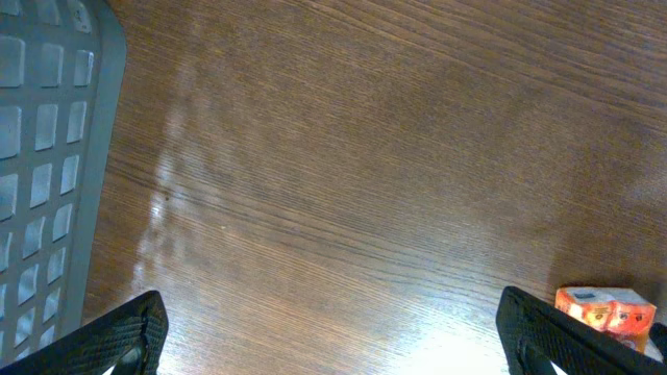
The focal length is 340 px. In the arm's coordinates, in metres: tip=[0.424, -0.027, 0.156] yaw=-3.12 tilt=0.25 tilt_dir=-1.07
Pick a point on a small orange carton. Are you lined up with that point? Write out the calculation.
Small orange carton: at (610, 308)
Going straight down, the gripper lands at: (359, 182)
Error right in the image ≈ 0.178 m
Error up in the image ≈ -0.079 m
Image right, in the arm's axes = (cos(yaw), sin(yaw)) = (cos(-3.12), sin(-3.12)) = (-1.000, -0.022)
Image up, in the arm's axes = (-sin(yaw), cos(yaw)) = (0.022, -1.000)
Move = error right · image right + error up · image up = 0.178 · (-1.000, -0.022) + (-0.079) · (0.022, -1.000) = (-0.180, 0.075) m
Goal = tip + move = (0.424, -0.027) + (-0.180, 0.075) = (0.244, 0.048) m
Distance to move = √((-0.180)² + 0.075²) = 0.195 m
Lined up (within 0.02 m)? 0.195 ≥ 0.02, so no
